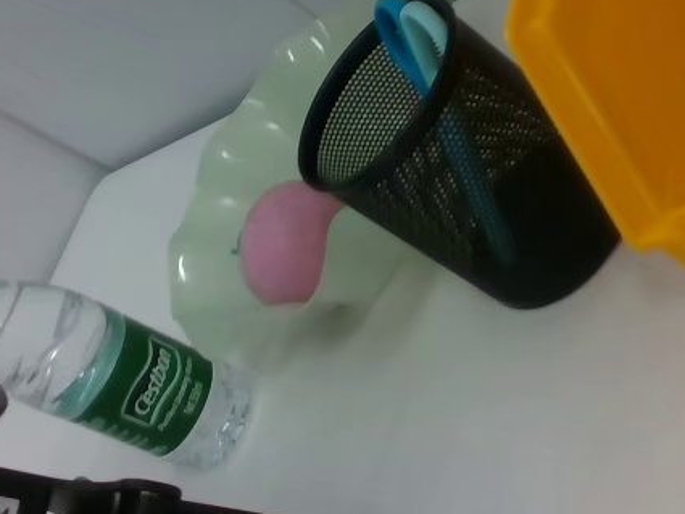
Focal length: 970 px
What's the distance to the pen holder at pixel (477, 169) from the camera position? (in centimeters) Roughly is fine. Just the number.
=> 34
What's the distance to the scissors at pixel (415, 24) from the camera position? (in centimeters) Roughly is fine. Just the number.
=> 34
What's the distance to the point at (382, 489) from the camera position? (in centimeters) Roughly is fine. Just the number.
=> 41
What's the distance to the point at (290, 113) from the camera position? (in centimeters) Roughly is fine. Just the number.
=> 58
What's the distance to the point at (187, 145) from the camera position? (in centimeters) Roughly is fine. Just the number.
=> 81
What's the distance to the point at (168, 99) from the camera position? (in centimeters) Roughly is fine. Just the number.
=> 80
